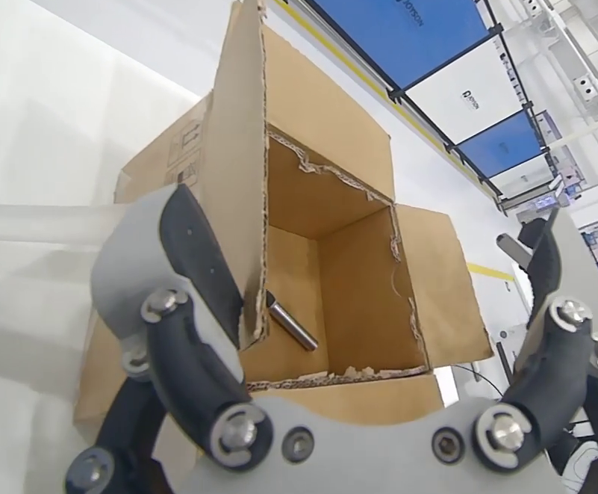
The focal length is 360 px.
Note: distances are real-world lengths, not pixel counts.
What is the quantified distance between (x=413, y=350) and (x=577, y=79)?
8.576 metres

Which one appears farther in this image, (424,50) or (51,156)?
(424,50)

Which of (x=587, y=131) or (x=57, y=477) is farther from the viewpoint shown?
(x=587, y=131)

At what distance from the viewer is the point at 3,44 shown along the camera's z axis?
0.361 meters

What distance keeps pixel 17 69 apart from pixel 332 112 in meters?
0.321

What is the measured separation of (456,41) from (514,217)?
444.2 cm

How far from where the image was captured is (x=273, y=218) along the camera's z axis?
525 millimetres

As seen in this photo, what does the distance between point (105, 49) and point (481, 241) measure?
403.1 cm

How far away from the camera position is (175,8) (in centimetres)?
142.9

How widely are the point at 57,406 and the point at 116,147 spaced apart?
0.819 ft

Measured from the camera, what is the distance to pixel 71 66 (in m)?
0.405

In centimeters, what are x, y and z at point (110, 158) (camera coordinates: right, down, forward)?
(-19.9, -9.5, 40.8)

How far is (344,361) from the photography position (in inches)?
20.50

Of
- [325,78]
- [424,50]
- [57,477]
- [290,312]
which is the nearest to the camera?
[57,477]

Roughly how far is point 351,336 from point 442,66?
3.112 meters

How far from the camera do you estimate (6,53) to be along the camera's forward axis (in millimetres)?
361

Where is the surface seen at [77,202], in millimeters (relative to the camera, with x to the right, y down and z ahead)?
(-207, -43, 372)

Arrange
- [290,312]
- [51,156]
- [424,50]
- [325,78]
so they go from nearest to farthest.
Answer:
[51,156] → [325,78] → [290,312] → [424,50]

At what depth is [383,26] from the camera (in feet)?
7.947

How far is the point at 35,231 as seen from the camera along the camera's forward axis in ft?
1.006

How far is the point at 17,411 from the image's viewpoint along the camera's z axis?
30.0 centimetres

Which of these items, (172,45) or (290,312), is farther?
(172,45)

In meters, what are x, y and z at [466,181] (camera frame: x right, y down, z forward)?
(2.160, -0.828, 4.275)
